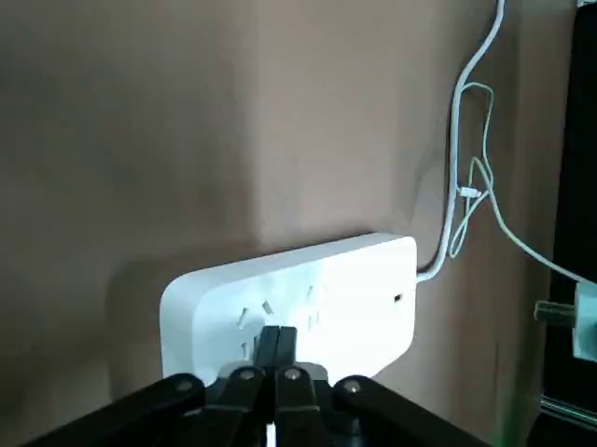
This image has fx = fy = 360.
- Range to the spot at (x=468, y=73)? (Unit: centimetres) Tell me briefly.
- 39.2 centimeters from the camera.
- How far away from the viewer does the spot at (x=103, y=39) sit? (Unit: centimetres) Tell me briefly.
- 12.6 centimeters or so.
- How far away from the viewer does the spot at (x=45, y=75) sit? (Unit: centimetres) Tell me briefly.
- Looks like 11.5 centimeters.
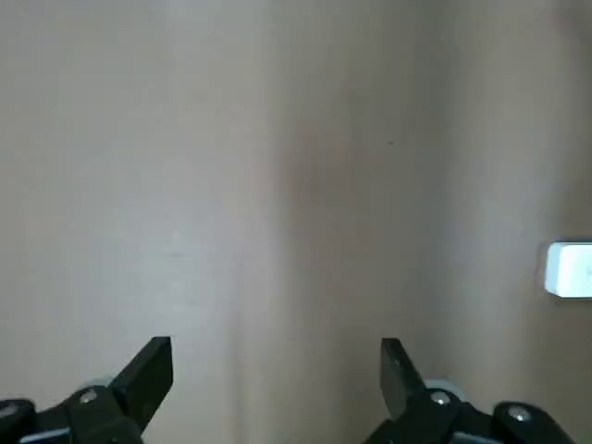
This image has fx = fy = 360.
- Range to the spot at (x=382, y=179)? (Unit: centimetres) Tell me briefly.
- 55.2 centimeters from the camera.
- How far away from the viewer does the spot at (x=388, y=279) sit? (Unit: centimetres) Tell me briefly.
- 57.3 centimeters or so.
- How far away from the viewer does the spot at (x=92, y=23) sit? (Unit: centimetres) Tell me briefly.
- Looks like 47.7 centimeters.
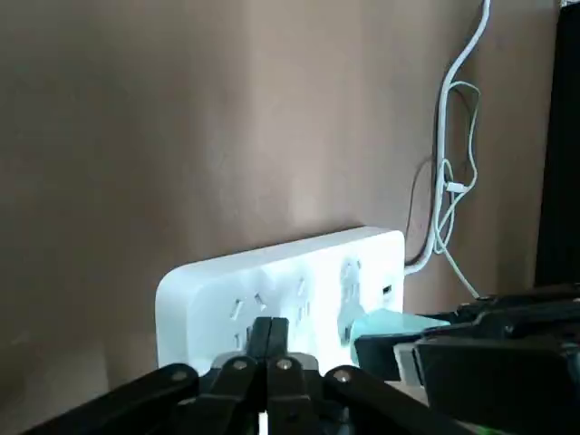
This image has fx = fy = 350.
- Range to the spot at (x=558, y=415)? (Unit: centimetres) Tell me briefly.
- 11.7 centimeters from the camera.
- How far away from the viewer does the spot at (x=418, y=387) sit? (Unit: centimetres) Tell me briefly.
- 16.5 centimeters or so.
- How far away from the viewer does the spot at (x=484, y=43) sit? (Unit: centimetres) Tell me briefly.
- Looks like 47.6 centimeters.
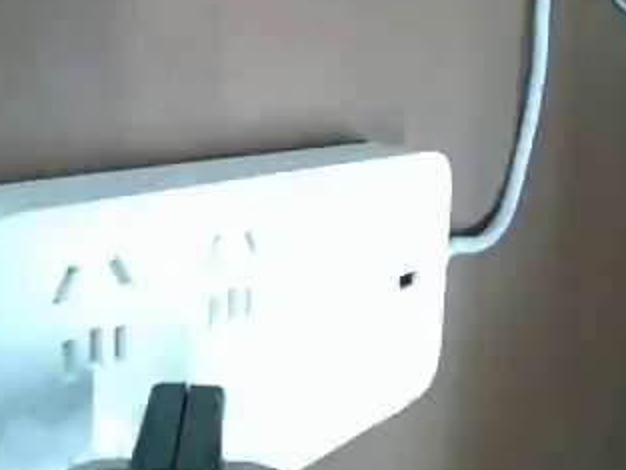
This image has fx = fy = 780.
- Range to the spot at (x=573, y=283)? (Unit: centimetres) Tell me briefly.
- 50.0 centimeters from the camera.
- How far away from the viewer does the spot at (x=591, y=131) sit? (Unit: centimetres) Tell me briefly.
- 48.3 centimeters or so.
- How far away from the viewer does the spot at (x=453, y=115) sit? (Unit: centimetres) Tell me briefly.
- Looks like 33.2 centimeters.
